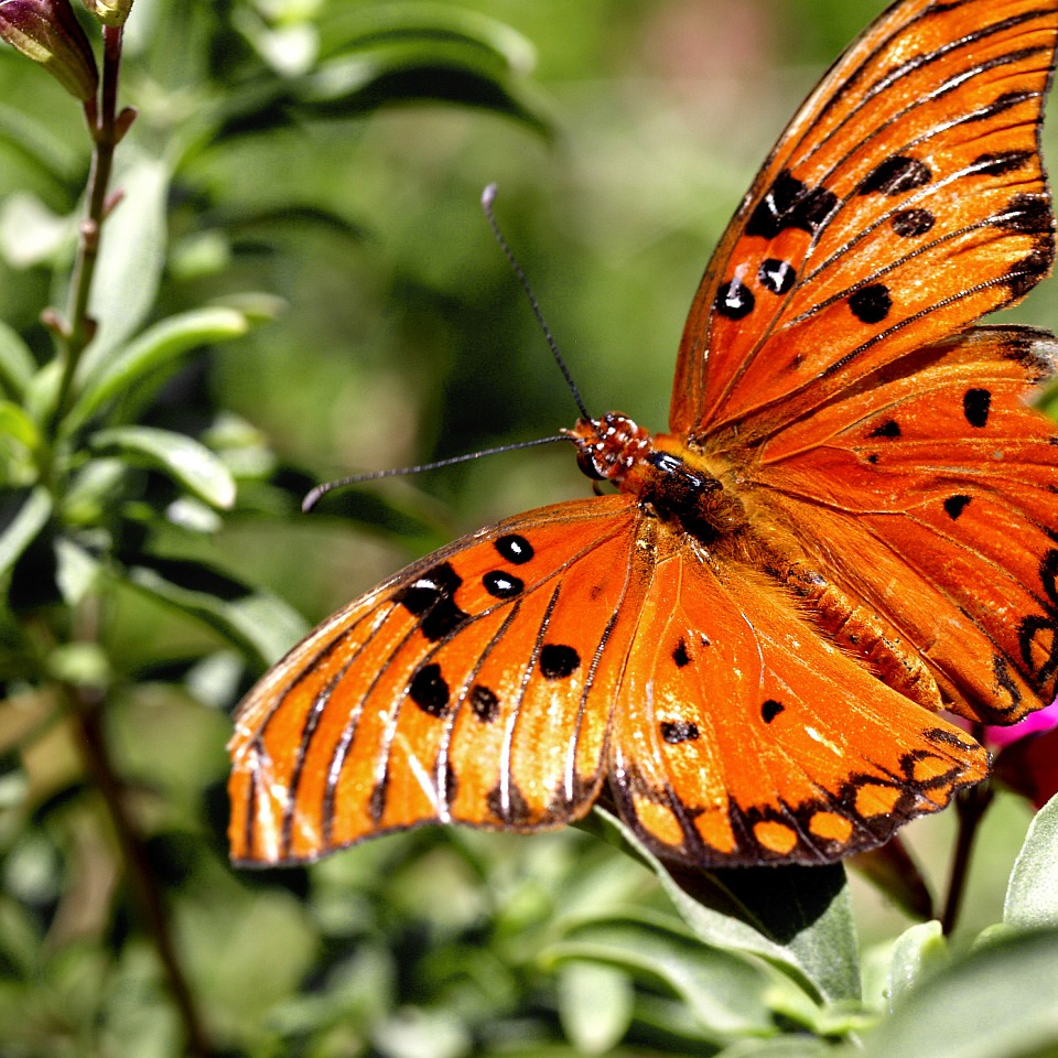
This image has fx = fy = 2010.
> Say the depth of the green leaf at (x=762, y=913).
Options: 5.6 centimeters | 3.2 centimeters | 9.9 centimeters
9.9 centimeters
